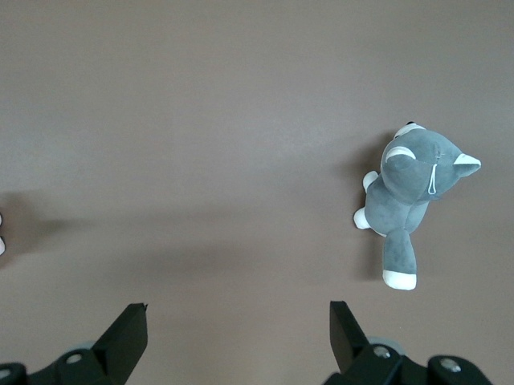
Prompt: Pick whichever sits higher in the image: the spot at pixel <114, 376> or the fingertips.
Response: the fingertips

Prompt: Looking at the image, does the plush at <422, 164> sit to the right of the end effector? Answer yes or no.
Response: yes

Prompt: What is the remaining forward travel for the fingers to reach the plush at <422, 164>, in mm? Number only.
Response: 291

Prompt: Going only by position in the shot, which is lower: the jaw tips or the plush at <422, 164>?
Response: the jaw tips

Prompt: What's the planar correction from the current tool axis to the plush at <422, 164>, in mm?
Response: 249 right, 68 up

